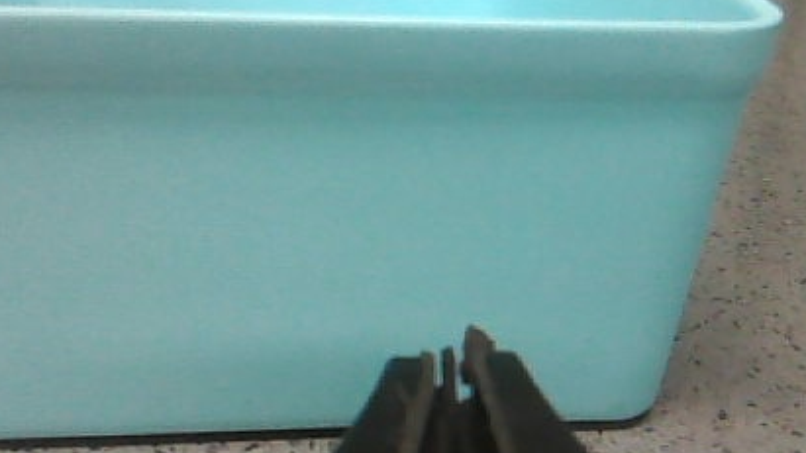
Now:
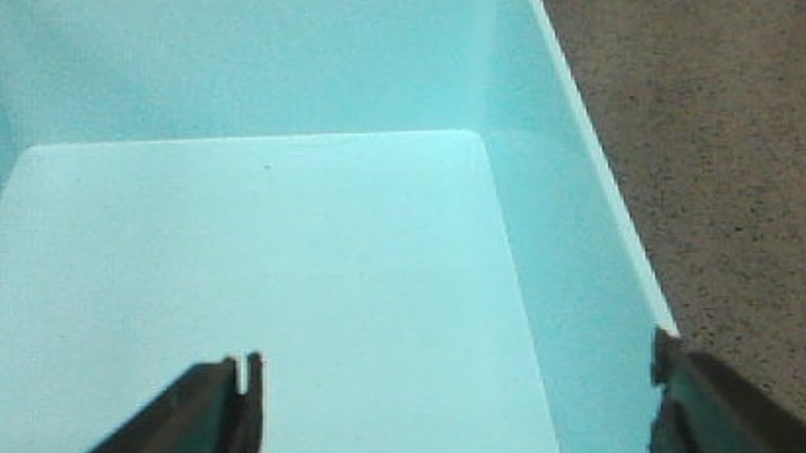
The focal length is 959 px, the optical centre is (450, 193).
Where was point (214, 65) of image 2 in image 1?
out of view
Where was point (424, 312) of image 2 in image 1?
hidden
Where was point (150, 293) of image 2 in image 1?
hidden
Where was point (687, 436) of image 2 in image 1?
on the gripper
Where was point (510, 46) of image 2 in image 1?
out of view
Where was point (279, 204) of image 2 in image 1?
hidden
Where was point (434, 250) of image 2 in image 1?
hidden
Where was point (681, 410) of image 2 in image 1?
on the gripper
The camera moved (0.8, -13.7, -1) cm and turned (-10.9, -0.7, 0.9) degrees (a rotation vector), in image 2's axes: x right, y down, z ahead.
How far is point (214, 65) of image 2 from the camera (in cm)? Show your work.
Match in image 1: out of view, so can't triangulate
Estimated depth ≈ 44.2 cm
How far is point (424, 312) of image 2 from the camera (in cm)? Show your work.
Match in image 1: hidden, so can't triangulate
Estimated depth ≈ 37.4 cm
